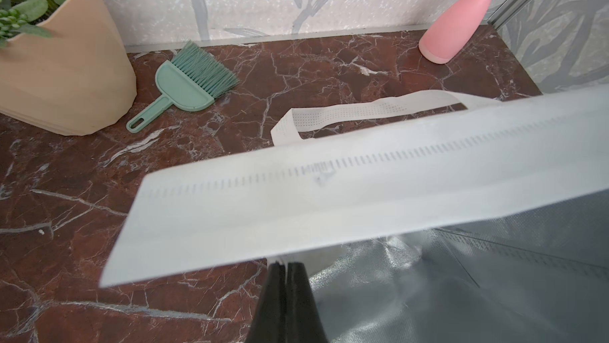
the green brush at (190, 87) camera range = 0.41 metres.
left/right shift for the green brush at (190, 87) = Left by 0.18 metres.
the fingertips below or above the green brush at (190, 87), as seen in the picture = Below.
